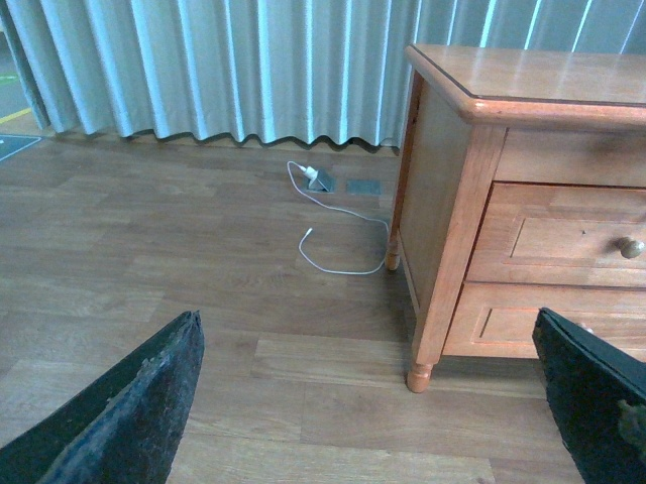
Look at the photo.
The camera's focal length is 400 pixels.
In camera coordinates, the wooden floor at (150,243) has a depth of 42.4 inches.
In camera coordinates, point (163,152) has a depth of 62.9 inches.
In camera coordinates, point (413,189) has a depth of 30.1 inches.
